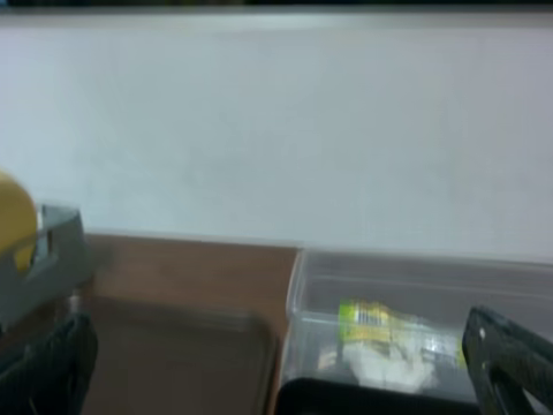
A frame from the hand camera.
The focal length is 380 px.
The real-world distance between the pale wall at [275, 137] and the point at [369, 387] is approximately 395 millimetres.
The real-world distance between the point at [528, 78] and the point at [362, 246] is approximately 349 millimetres.
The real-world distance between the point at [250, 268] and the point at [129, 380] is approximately 258 millimetres.
